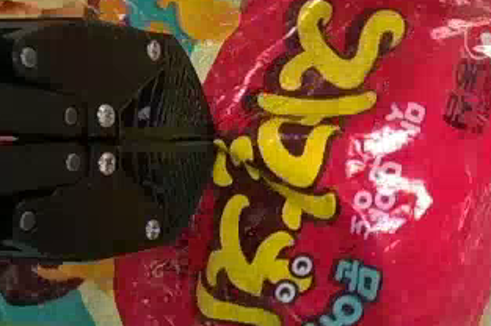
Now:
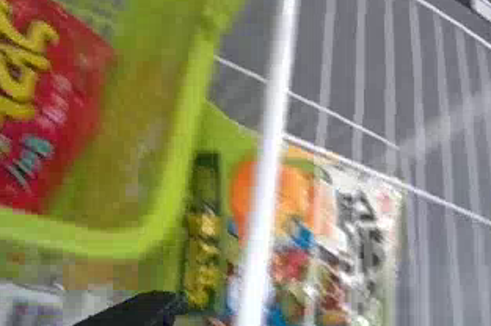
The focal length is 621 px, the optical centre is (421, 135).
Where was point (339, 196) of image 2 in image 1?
out of view
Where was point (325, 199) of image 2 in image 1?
out of view
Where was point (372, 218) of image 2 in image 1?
out of view
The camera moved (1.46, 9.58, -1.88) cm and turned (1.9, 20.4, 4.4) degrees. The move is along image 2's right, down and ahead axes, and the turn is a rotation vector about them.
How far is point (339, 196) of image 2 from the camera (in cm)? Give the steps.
Same point in image 1: out of view, so can't triangulate
Depth by eye ≈ 53.7 cm
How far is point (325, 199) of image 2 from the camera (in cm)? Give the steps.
Same point in image 1: out of view, so can't triangulate
Depth by eye ≈ 52.0 cm
